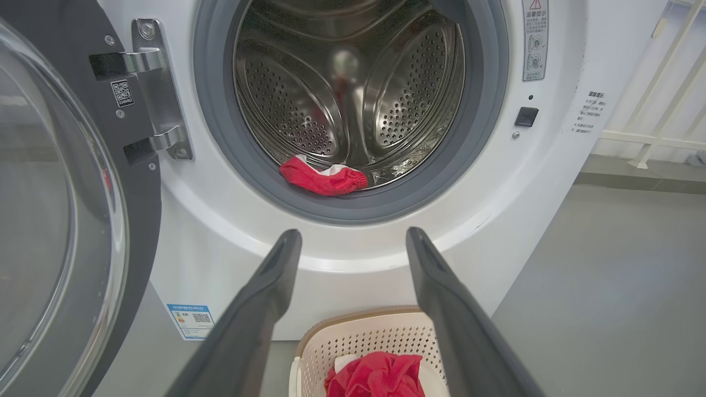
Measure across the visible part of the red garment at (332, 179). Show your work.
True size ≈ 12.8 cm
Edges: (280, 167), (363, 187)
Size in pixels = √((363 − 280)² + (187 − 167)²) = 85 px
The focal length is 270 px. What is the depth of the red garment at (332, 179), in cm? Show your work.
Depth = focal length × true size ÷ size in pixels = 270 × 12.8 ÷ 85 = 40.7 cm
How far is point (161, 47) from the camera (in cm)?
25.1
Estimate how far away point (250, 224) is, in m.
0.379
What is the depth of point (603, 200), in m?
1.177
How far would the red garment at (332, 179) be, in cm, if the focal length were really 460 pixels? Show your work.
Depth = focal length × true size ÷ size in pixels = 460 × 12.8 ÷ 85 = 69.3 cm
